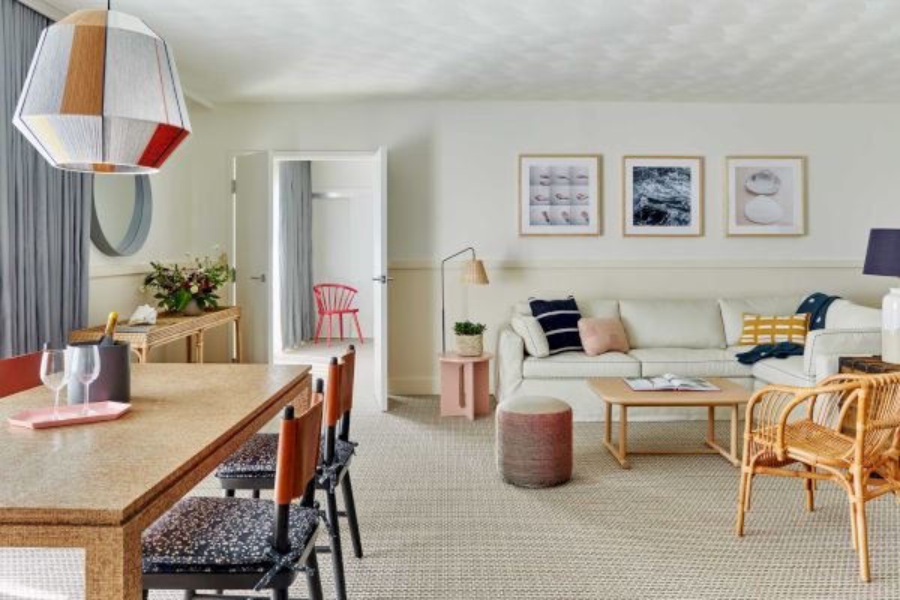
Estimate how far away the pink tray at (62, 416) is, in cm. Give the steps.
Endpoints: (8, 422), (131, 407)
Physical size ~ 33.0 cm
Size in the image = sqrt((131 - 8)**2 + (422 - 407)**2) = 124 px
Focal length ~ 720 px
Distance = focal length * physical size / size in the image = 720 * 33.0 / 124 = 191.6 cm
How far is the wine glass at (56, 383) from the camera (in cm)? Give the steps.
Endpoints: (58, 348), (52, 417)
Physical size ~ 18.7 cm
Size in the image = sqrt((58 - 52)**2 + (417 - 348)**2) = 69 px
Distance = focal length * physical size / size in the image = 720 * 18.7 / 69 = 195.1 cm
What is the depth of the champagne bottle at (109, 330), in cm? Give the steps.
Endpoints: (113, 311), (106, 345)
Physical size ~ 10.3 cm
Size in the image = sqrt((113 - 106)**2 + (345 - 311)**2) = 35 px
Distance = focal length * physical size / size in the image = 720 * 10.3 / 35 = 211.9 cm
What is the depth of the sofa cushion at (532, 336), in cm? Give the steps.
Endpoints: (518, 314), (545, 357)
Physical size ~ 37.2 cm
Size in the image = sqrt((545 - 518)**2 + (357 - 314)**2) = 51 px
Distance = focal length * physical size / size in the image = 720 * 37.2 / 51 = 525.2 cm
